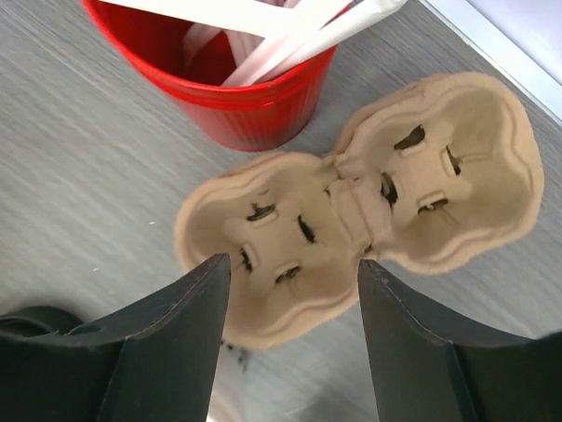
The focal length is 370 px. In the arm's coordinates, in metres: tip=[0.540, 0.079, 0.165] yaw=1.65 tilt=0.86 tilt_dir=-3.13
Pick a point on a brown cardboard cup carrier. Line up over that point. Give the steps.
Brown cardboard cup carrier: pixel (372, 200)
Spot straight below the gripper: (283, 246)
Error right in the picture ≈ 0.051 m
Error up in the picture ≈ 0.030 m
Picture right, in the arm's axes = (cos(yaw), sin(yaw)) = (cos(1.65), sin(1.65)) = (-0.079, 0.997)
Picture up, in the arm's axes = (-sin(yaw), cos(yaw)) = (-0.997, -0.079)
Move = error right · picture right + error up · picture up = 0.051 · (-0.079, 0.997) + 0.030 · (-0.997, -0.079) = (-0.034, 0.048) m
Target = tip + move = (0.540, 0.079) + (-0.034, 0.048) = (0.506, 0.127) m
Length of the move = √((-0.034)² + 0.048²) = 0.059 m
Lined up before the move (within 0.02 m)? 0.059 ≥ 0.02, so no
